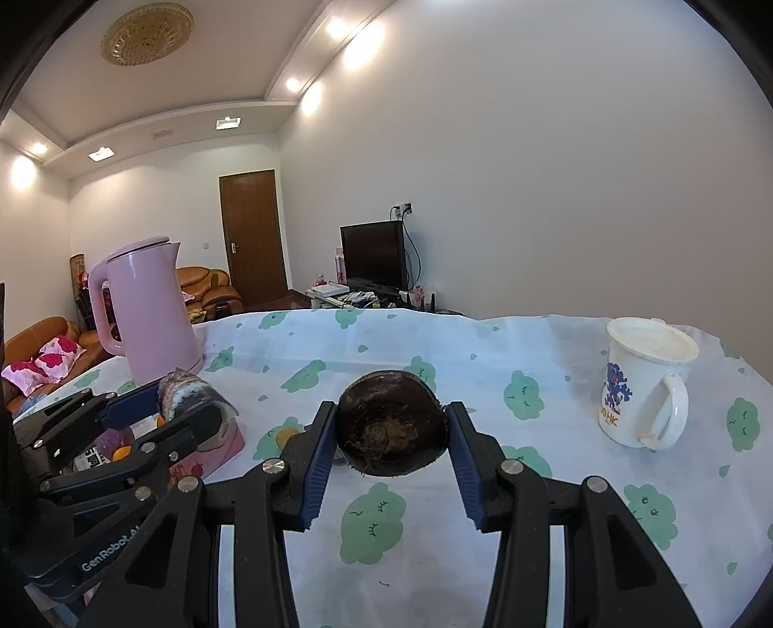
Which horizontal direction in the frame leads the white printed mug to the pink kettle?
left
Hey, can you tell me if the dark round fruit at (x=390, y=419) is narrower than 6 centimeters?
yes
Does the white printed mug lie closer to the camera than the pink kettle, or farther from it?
closer
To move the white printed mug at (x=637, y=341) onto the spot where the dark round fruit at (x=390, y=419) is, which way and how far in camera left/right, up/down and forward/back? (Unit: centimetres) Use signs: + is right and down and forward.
(-20.6, +2.5, -7.8)
